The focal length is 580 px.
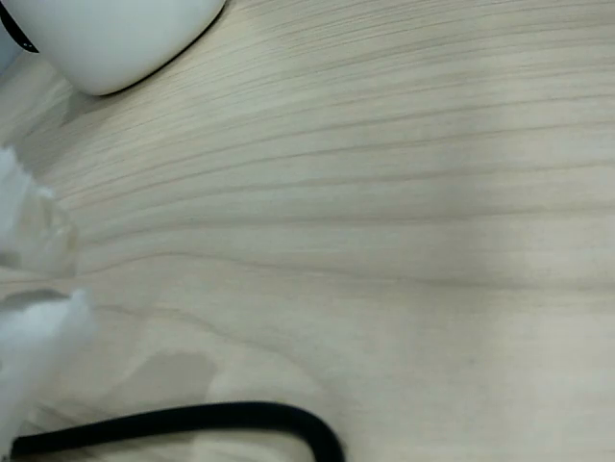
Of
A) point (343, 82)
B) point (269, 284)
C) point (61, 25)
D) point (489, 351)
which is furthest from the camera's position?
point (61, 25)

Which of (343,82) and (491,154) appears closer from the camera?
(491,154)

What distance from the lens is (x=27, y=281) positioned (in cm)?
13.4

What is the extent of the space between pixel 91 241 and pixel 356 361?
0.08m

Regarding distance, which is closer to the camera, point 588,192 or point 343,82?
point 588,192

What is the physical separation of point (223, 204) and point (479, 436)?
0.07 metres

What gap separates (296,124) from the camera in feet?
0.39

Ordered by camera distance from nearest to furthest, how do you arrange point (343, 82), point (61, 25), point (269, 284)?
point (269, 284) < point (343, 82) < point (61, 25)

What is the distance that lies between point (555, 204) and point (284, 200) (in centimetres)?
5.0

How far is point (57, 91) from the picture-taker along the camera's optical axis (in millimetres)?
236

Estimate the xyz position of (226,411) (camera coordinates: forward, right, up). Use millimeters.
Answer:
(80, -16, -25)

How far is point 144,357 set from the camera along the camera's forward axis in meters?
0.10

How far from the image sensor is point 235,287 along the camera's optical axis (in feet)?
0.32

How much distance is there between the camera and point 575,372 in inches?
2.46

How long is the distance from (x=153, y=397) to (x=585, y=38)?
0.11m

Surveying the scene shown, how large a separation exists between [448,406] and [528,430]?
1.1 centimetres

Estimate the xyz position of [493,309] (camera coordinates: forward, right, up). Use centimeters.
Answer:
(7.3, 2.1, -0.9)

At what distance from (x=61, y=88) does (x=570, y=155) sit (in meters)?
0.23

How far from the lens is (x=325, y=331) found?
84 millimetres

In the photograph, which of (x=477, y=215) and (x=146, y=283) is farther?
(x=146, y=283)

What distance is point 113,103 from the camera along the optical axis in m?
0.18

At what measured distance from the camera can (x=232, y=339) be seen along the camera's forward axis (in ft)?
0.30

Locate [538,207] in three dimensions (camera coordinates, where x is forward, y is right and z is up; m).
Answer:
(0.080, 0.030, 0.005)
